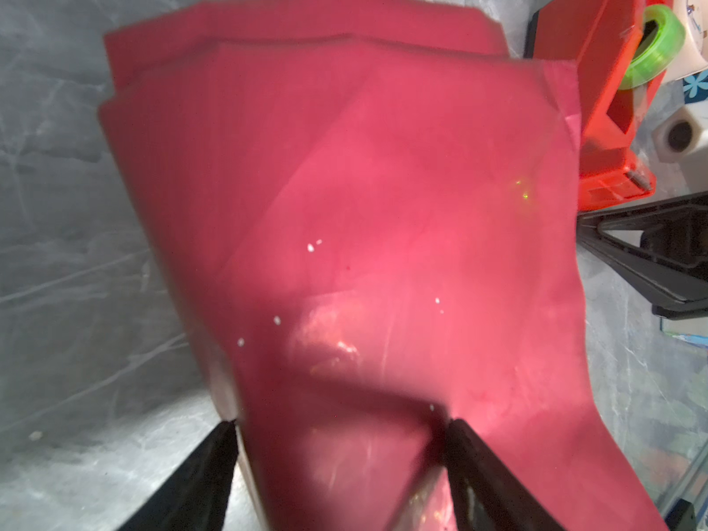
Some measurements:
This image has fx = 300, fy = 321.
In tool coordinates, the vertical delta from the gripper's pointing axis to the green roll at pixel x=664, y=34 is 12.9 centimetres up.
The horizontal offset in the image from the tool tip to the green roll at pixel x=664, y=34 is 21.8 centimetres right.
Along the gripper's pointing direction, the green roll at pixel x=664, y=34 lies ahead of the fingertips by 17.9 centimetres.
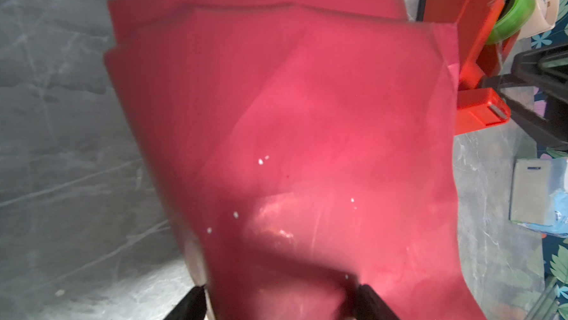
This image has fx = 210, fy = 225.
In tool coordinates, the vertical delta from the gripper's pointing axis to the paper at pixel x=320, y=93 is 7.9 centimetres up.
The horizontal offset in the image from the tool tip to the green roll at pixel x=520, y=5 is 21.0 centimetres right.
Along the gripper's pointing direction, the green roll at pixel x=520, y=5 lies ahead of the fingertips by 16.5 centimetres.
